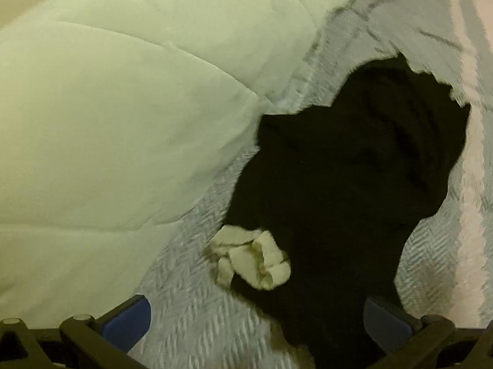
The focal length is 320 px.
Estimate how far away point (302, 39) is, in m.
0.405
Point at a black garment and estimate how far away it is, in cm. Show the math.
Location: (354, 188)
Edges: (242, 170), (408, 239)
Apparent span = sqrt((408 - 242)^2 + (239 - 170)^2) = 180 px
Real span: about 19.0 cm
Depth = focal length * real span / apparent span = 320 * 19.0 / 180 = 33.8 cm
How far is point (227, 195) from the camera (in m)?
0.337
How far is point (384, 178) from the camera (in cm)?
33.7
